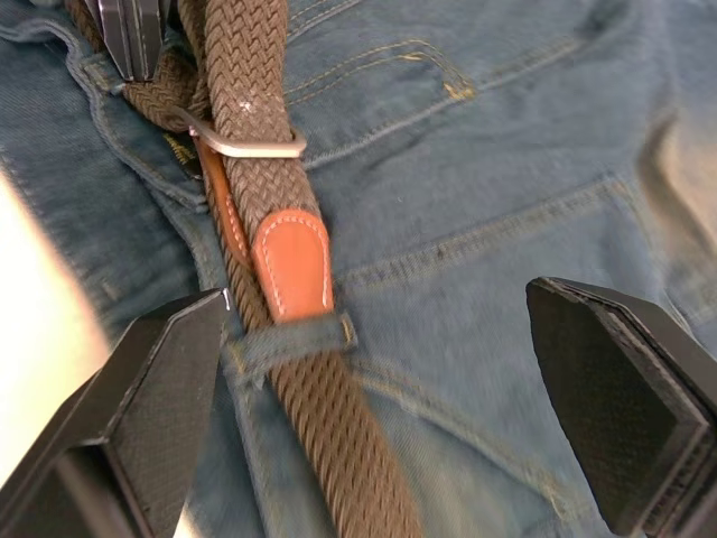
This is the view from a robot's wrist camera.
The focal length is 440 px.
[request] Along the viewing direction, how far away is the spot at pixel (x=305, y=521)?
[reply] Roughly 0.147 m.
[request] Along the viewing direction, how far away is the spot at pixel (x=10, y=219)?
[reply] Roughly 0.171 m.
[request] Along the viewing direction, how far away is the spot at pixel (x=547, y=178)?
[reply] Roughly 0.253 m.
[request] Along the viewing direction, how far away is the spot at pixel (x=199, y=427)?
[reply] Roughly 0.083 m.
